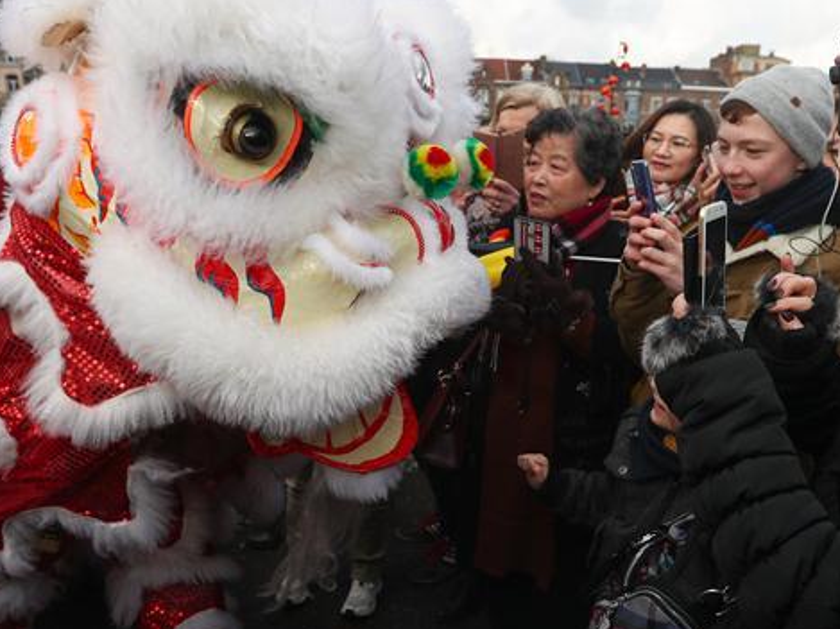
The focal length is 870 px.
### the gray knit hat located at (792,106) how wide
0.16 m.

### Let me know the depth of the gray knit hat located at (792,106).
1.47 m.

